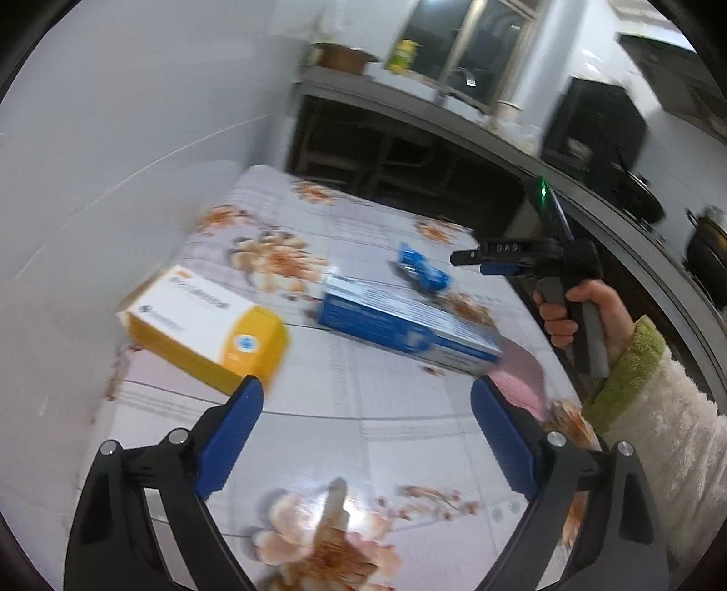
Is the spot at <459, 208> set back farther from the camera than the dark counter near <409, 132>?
yes
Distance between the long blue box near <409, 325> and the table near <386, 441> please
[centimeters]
10.7 cm
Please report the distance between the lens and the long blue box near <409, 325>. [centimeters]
25.8 cm
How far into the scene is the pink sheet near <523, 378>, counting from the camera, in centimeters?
26.7 cm
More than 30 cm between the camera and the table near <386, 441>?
no
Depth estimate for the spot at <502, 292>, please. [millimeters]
477 mm
